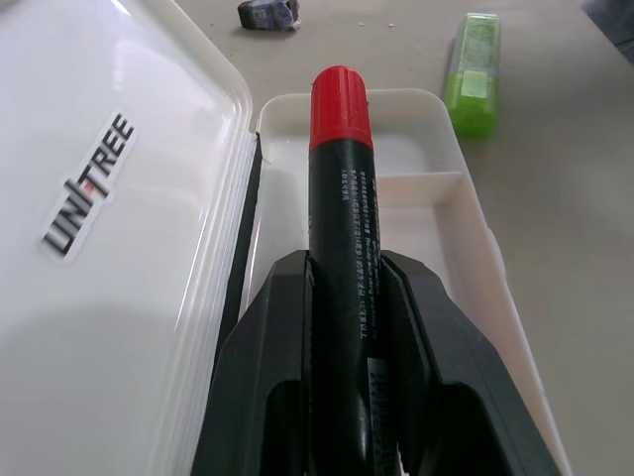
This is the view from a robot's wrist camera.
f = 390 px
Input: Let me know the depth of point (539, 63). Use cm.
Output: 22.7
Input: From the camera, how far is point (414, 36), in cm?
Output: 25.4
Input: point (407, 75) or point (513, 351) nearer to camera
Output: point (513, 351)
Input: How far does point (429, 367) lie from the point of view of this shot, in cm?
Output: 6.1
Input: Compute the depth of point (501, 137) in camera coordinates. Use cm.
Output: 18.7
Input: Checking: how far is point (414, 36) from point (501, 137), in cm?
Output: 11.1
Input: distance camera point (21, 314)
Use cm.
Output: 7.9
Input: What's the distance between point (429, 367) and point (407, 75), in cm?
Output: 20.4
